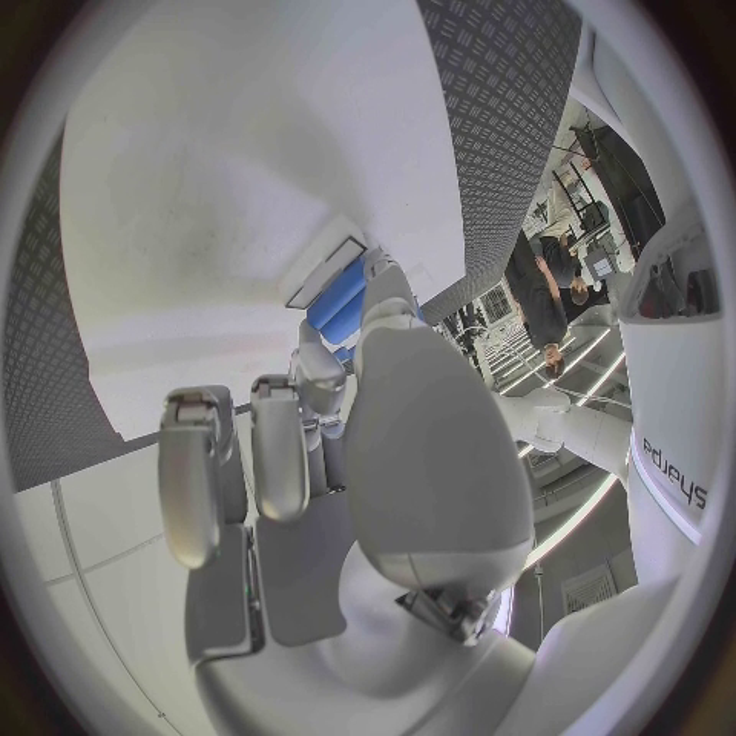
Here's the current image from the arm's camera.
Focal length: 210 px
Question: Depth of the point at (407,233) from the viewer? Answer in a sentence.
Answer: The point at (407,233) appears at a camera distance of 0.138 meters.

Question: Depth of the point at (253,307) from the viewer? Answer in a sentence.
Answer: The point at (253,307) appears at a camera distance of 0.126 meters.

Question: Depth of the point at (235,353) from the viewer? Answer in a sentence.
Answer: The point at (235,353) appears at a camera distance of 0.162 meters.

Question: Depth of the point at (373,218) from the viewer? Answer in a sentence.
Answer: The point at (373,218) appears at a camera distance of 0.110 meters.

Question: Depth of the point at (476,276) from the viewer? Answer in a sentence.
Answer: The point at (476,276) appears at a camera distance of 0.343 meters.

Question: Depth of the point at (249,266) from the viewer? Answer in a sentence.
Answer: The point at (249,266) appears at a camera distance of 0.094 meters.

